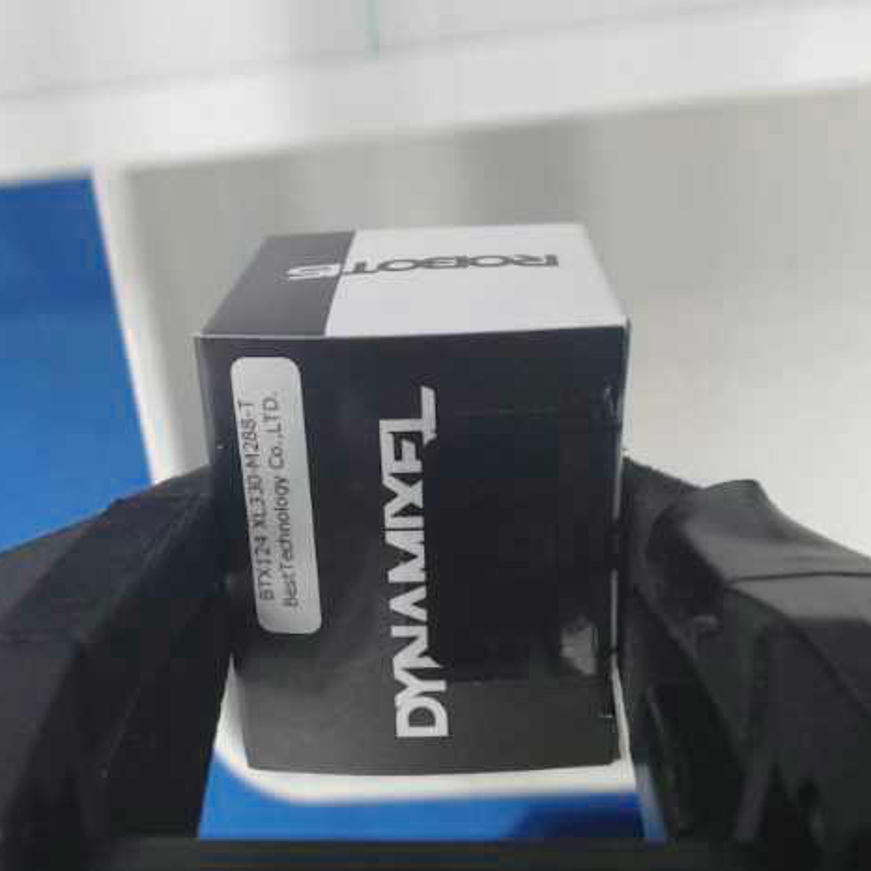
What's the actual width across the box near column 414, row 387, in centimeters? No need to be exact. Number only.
4
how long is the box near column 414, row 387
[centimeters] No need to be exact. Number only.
7
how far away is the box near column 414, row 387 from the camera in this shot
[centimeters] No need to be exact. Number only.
12
